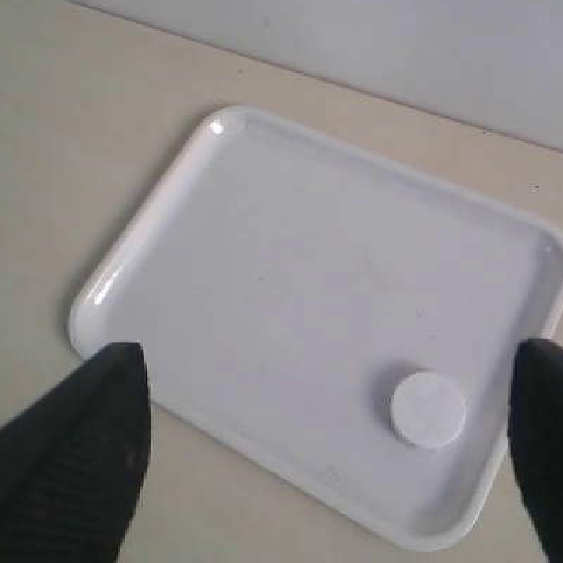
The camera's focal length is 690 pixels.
The side of the image the white tray at <293, 269> must move toward to reach the round white bottle cap at <427, 401> is the right.
Considering only the image's vertical axis, the way the white tray at <293, 269> lies from the round white bottle cap at <427, 401> is up.
